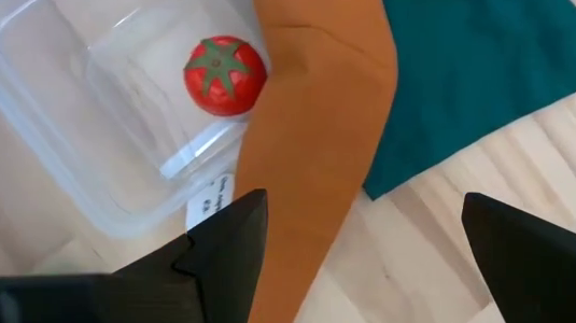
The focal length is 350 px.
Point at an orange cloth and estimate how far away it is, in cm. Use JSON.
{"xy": [313, 112], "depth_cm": 19.4}
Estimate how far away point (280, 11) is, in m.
0.196
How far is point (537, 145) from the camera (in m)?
0.285
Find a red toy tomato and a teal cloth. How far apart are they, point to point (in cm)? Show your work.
Red toy tomato: at (223, 73), depth ≈ 22.4 cm
Teal cloth: at (485, 47), depth ≈ 28.1 cm
Difference in the image plane ≈ 19.7 cm
Depth difference = 28.1 - 22.4 = 5.7 cm
Total distance = sqrt(difference in the image plane^2 + depth difference^2) = sqrt(19.7^2 + 5.7^2) = 20.5 cm
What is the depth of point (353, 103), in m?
0.203
